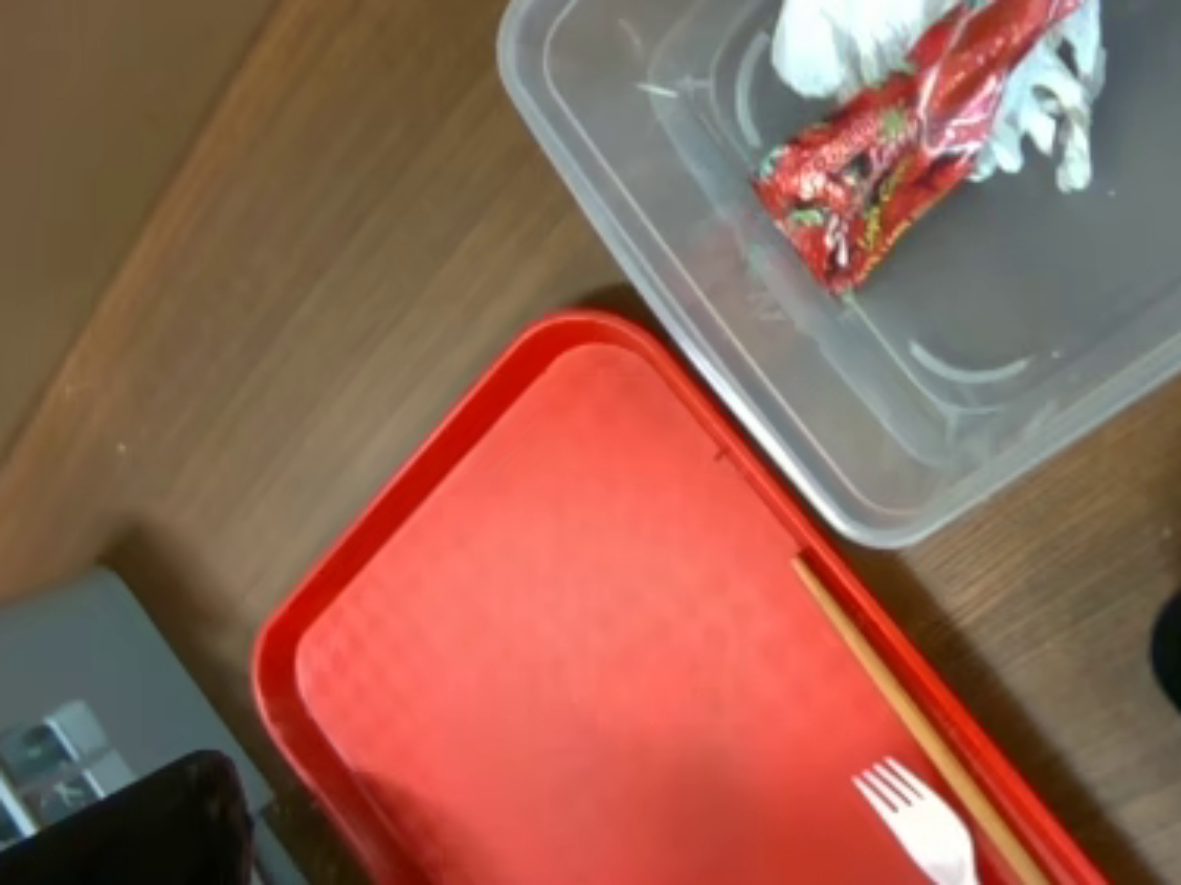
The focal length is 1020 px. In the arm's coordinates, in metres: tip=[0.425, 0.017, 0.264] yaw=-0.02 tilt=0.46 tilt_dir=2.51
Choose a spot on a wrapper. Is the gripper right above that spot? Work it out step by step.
Wrapper: pixel (934, 73)
Going straight down, the gripper lands at: (1006, 459)
Gap right in the image ≈ -0.030 m
Gap up in the image ≈ 0.100 m
Image right, in the arm's axes = (cos(yaw), sin(yaw)) = (cos(-0.02), sin(-0.02)) = (1.000, -0.020)
Image up, in the arm's axes = (-sin(yaw), cos(yaw)) = (0.020, 1.000)
Move = gap right × image right + gap up × image up = -0.030 × (1.000, -0.020) + 0.100 × (0.020, 1.000) = (-0.028, 0.101) m
Goal = tip + move = (0.425, 0.017) + (-0.028, 0.101) = (0.397, 0.118) m
Distance to move = √((-0.028)² + 0.101²) = 0.105 m
Lined up (within 0.02 m)? 0.105 ≥ 0.02, so no
